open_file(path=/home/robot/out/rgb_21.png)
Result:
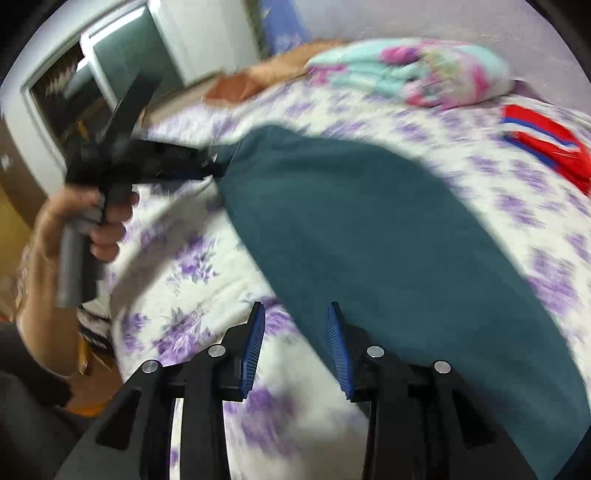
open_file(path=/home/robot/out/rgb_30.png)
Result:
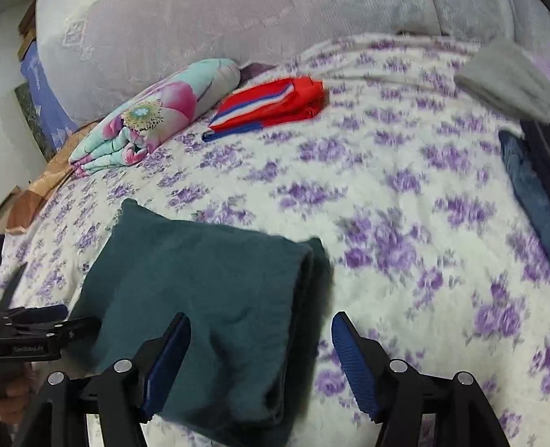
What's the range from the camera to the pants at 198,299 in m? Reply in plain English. The estimated depth of the pants at 198,299 from the camera is 0.160m.
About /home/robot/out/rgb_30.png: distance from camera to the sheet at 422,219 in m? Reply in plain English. In camera coordinates, the sheet at 422,219 has a depth of 0.184m.
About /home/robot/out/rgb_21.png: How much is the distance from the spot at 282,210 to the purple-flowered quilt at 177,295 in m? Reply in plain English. The estimated distance from the purple-flowered quilt at 177,295 to the spot at 282,210 is 0.118m.
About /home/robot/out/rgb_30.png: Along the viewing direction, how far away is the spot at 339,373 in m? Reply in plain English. Along the camera's viewing axis, the spot at 339,373 is 0.115m out.
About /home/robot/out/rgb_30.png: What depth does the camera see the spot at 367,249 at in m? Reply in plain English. Relative to the camera, the spot at 367,249 sits at a depth of 0.175m.
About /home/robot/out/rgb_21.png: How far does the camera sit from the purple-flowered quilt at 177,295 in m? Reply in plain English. Looking through the camera, the purple-flowered quilt at 177,295 is about 0.172m away.
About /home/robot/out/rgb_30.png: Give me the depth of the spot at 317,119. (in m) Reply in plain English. The camera is separated from the spot at 317,119 by 0.389m.
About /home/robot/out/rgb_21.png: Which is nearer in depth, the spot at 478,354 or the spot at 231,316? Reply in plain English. Between the spot at 478,354 and the spot at 231,316, the one closer to the camera is the spot at 478,354.
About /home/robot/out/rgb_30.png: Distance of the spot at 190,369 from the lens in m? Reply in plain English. The spot at 190,369 has a depth from the camera of 0.124m.
